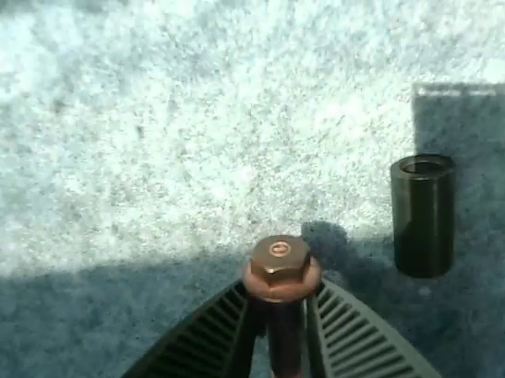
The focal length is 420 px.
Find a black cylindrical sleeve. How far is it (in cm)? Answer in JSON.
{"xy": [422, 215], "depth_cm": 11.3}
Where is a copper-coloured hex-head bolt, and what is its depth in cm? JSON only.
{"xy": [279, 264], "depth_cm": 11.2}
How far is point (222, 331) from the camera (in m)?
0.10
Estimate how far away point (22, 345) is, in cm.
16.8
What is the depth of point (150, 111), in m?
0.12
